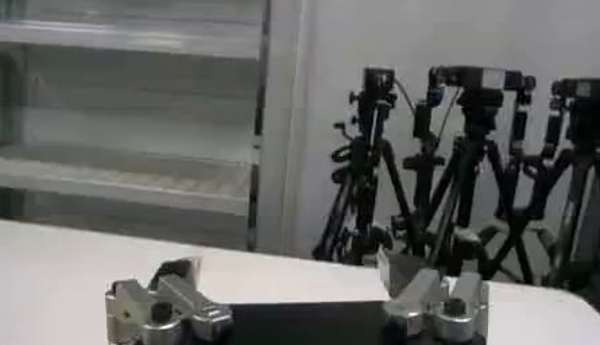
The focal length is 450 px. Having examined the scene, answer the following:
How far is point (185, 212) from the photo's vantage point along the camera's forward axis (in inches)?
55.85

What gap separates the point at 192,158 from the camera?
1.393 m

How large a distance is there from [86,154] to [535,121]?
1.430m

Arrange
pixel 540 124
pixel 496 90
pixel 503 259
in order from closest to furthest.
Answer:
pixel 496 90
pixel 503 259
pixel 540 124

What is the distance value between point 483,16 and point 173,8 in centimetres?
98.6

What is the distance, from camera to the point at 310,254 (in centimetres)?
156.5

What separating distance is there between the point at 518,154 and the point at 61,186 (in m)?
1.183

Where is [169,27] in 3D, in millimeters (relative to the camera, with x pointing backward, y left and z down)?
(-1363, 406, -448)

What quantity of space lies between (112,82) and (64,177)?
1.369ft

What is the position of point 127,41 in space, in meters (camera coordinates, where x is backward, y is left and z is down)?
(-1.008, 0.398, -0.302)

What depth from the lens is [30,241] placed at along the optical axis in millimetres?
567

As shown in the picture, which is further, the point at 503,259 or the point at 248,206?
the point at 503,259

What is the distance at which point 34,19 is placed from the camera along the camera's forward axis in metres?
1.407

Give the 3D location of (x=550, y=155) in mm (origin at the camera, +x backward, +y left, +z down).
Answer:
(-1264, -698, -47)

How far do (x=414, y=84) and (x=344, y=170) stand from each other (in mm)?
574

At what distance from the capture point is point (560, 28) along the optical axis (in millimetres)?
1445

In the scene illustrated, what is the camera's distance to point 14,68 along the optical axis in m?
1.408

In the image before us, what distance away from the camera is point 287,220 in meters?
1.503

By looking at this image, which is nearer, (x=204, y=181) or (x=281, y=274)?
(x=281, y=274)

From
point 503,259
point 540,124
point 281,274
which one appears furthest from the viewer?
point 540,124

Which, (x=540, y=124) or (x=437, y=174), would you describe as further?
(x=540, y=124)

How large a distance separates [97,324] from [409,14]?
1357 mm

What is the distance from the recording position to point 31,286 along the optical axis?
0.459 meters
